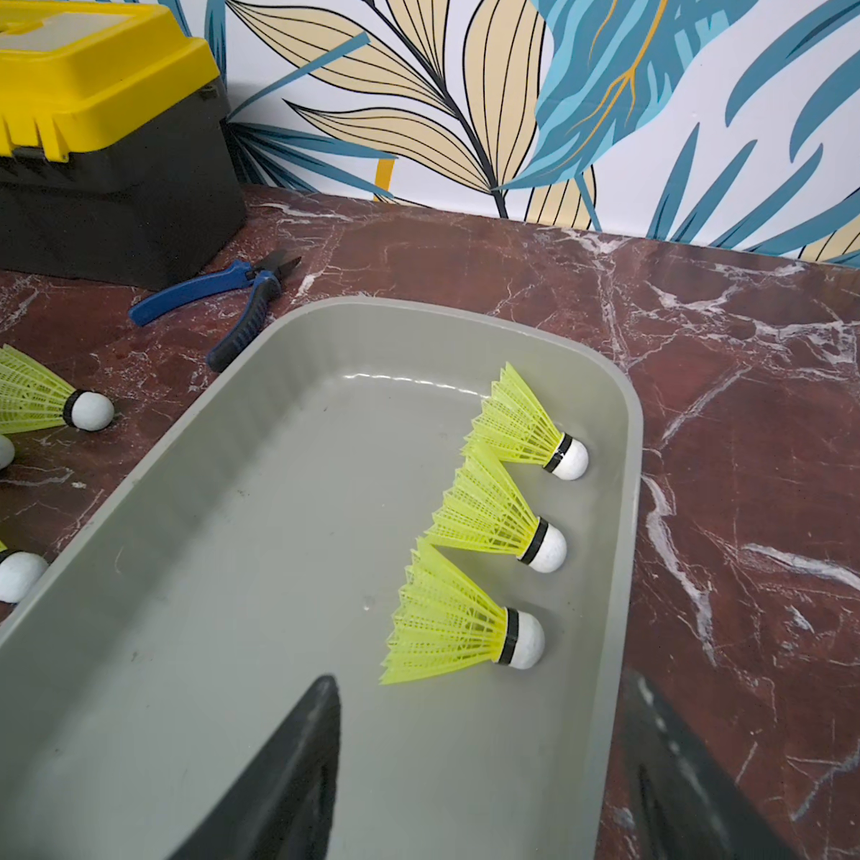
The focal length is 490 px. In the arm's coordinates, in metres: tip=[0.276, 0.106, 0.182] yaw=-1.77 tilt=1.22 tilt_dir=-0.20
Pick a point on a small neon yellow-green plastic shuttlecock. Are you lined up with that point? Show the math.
Small neon yellow-green plastic shuttlecock: at (511, 426)
Spot straight below the gripper: (481, 817)
Offset right in the image ~ 0.018 m
Offset up in the image ~ 0.178 m
Image right, in the arm's axes = (cos(yaw), sin(yaw)) = (cos(-1.77), sin(-1.77)) = (-0.198, -0.980)
Image up, in the arm's axes = (-sin(yaw), cos(yaw)) = (0.980, -0.198)
Move = offset right * image right + offset up * image up = 0.018 * (-0.198, -0.980) + 0.178 * (0.980, -0.198) = (0.171, -0.053) m
New position = tip + move = (0.276, 0.106) + (0.171, -0.053) = (0.447, 0.053) m
Length of the move = sqrt(0.171**2 + (-0.053)**2) = 0.179 m
Lined up (within 0.02 m)? 0.179 >= 0.02, so no
